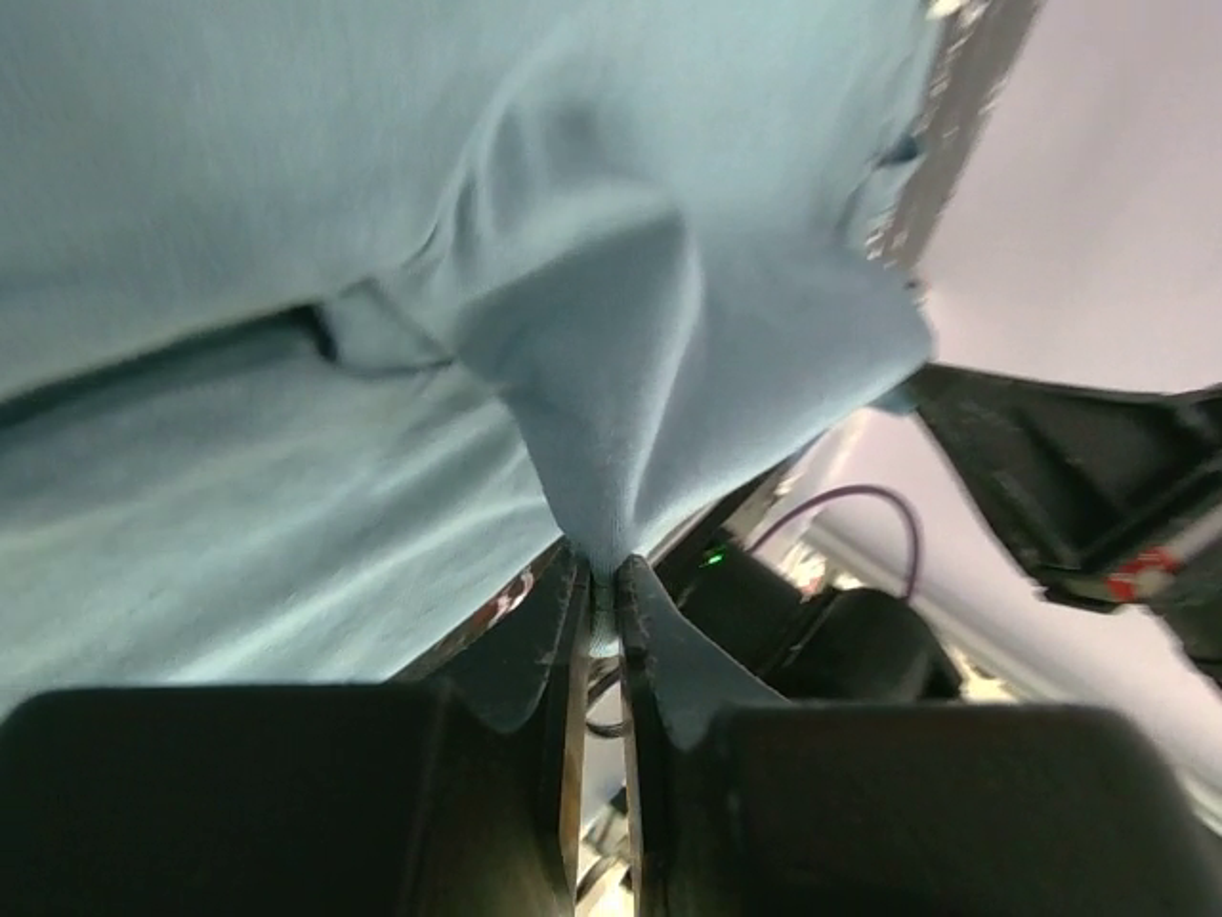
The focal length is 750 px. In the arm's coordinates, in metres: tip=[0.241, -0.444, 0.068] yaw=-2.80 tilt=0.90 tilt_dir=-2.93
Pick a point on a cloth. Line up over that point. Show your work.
Cloth: pixel (566, 228)
Where the gripper would land: (446, 445)
Offset right in the image ≈ 0.032 m
Offset up in the image ≈ 0.043 m
Image right, in the arm's axes = (cos(yaw), sin(yaw)) = (cos(-2.80), sin(-2.80)) = (-0.942, -0.335)
Image up, in the arm's axes = (-sin(yaw), cos(yaw)) = (0.335, -0.942)
Move = offset right · image right + offset up · image up = 0.032 · (-0.942, -0.335) + 0.043 · (0.335, -0.942) = (-0.016, -0.051) m
Target = tip + move = (0.241, -0.444) + (-0.016, -0.051) = (0.225, -0.495) m
Distance to move = √((-0.016)² + (-0.051)²) = 0.053 m
Lined up already (within 0.02 m)? 0.053 ≥ 0.02, so no
